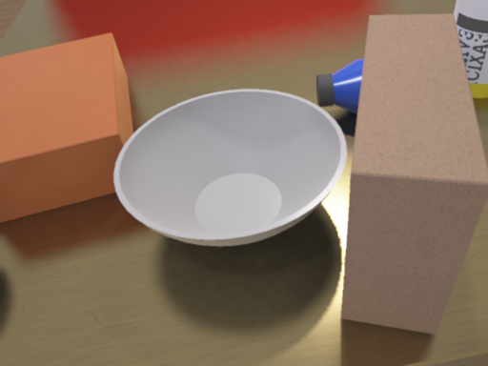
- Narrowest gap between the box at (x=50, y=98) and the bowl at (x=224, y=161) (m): 0.011
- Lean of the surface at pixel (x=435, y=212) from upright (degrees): 0
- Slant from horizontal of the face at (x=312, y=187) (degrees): 49
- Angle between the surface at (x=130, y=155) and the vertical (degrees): 23
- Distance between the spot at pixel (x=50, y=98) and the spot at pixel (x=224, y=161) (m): 0.169
